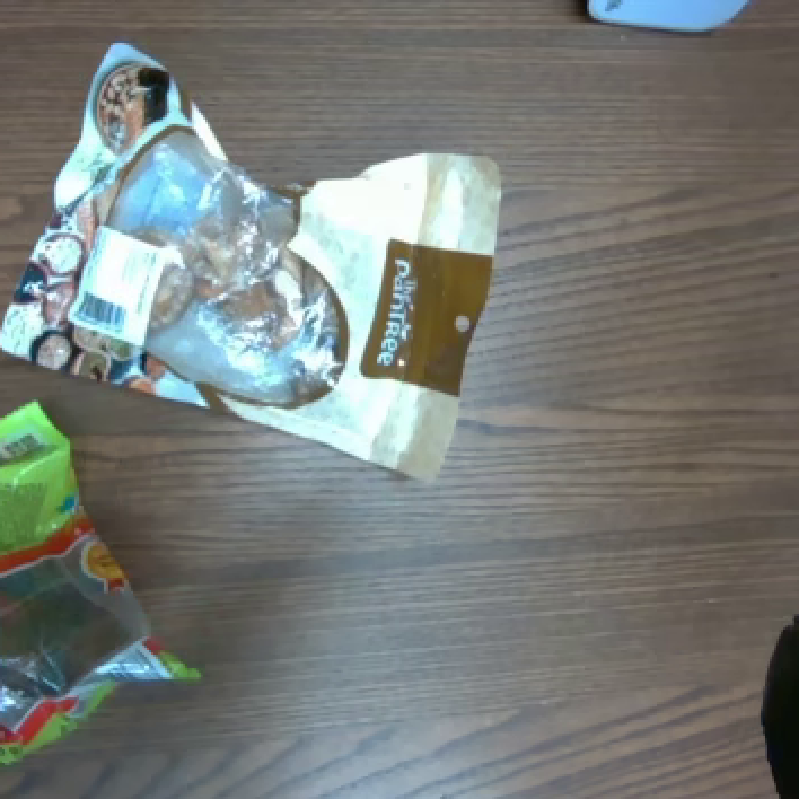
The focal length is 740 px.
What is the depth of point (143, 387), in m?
0.363
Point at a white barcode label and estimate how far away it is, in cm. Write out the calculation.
Location: (113, 292)
Opposite edges: (104, 332), (136, 240)
Span in the image = √((136 − 104)² + (332 − 240)²) = 97 px
Real span ≈ 4.6 cm
Depth = focal length × real span / span in the image = 740 × 4.6 / 97 = 35.1 cm
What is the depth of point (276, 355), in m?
0.360
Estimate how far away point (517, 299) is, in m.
0.404
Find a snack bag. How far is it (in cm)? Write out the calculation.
Location: (265, 303)
Opposite edges: (54, 196), (474, 329)
Span in the image = √((474 − 54)² + (329 − 196)²) = 441 px
Real span ≈ 21.4 cm
Depth = focal length × real span / span in the image = 740 × 21.4 / 441 = 35.9 cm
